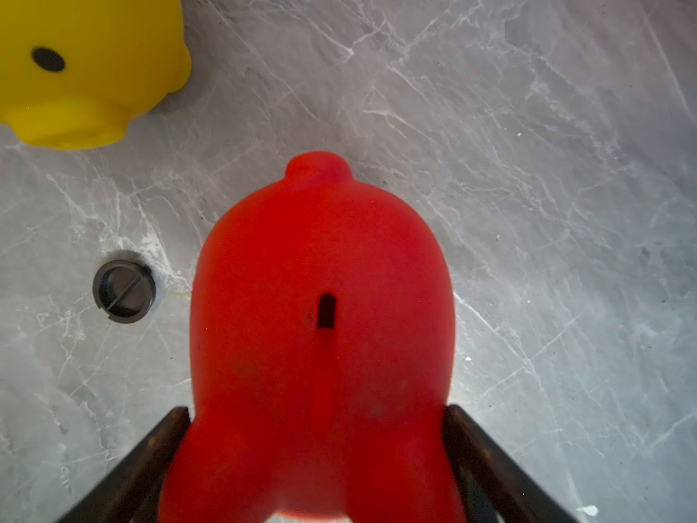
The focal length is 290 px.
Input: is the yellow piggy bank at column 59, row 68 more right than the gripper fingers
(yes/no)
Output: No
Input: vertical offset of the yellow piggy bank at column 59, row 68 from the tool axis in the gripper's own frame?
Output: Up by 9.6 cm
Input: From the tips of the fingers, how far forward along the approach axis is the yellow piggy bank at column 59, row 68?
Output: 4.5 cm
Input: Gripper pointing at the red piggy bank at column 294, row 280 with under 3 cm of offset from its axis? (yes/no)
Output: No
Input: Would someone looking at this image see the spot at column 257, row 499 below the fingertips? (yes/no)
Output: Yes
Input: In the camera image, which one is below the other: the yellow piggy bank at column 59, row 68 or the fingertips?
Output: The fingertips
